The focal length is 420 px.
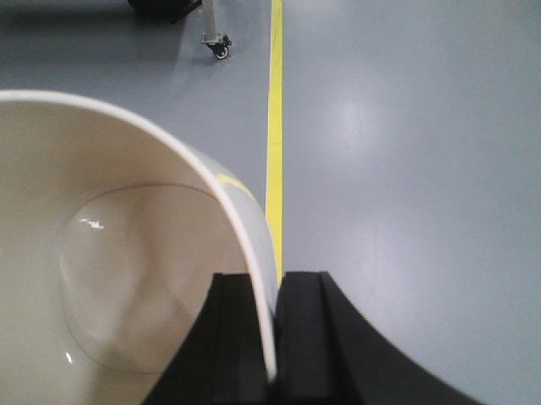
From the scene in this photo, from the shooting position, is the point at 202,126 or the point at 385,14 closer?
the point at 202,126

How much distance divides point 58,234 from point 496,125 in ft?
5.538

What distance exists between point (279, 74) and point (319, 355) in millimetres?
1833

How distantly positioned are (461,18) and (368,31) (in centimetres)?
49.6

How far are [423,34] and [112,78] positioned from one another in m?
1.476

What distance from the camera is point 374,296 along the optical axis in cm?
112.2

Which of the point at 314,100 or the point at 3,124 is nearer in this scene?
the point at 3,124

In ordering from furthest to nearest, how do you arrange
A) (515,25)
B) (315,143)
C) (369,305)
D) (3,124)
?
1. (515,25)
2. (315,143)
3. (369,305)
4. (3,124)

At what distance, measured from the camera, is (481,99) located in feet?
5.494

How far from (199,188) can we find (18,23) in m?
2.274

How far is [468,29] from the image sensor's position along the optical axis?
2.047 meters

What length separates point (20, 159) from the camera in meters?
0.160

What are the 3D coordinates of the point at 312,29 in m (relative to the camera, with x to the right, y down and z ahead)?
(0.210, -0.804, 2.104)

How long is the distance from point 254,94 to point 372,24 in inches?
31.91

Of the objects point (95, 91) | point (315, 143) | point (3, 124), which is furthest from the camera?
point (95, 91)

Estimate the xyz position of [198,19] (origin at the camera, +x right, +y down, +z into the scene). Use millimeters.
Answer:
(-373, -878, 2173)

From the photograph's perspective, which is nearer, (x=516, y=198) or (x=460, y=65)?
(x=516, y=198)

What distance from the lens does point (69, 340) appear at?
0.643 feet

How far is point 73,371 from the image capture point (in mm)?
191

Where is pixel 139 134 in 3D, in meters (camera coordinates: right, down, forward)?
(-0.045, -0.019, 0.146)

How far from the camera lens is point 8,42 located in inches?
83.30

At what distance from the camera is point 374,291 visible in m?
1.131

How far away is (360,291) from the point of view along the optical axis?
1133mm
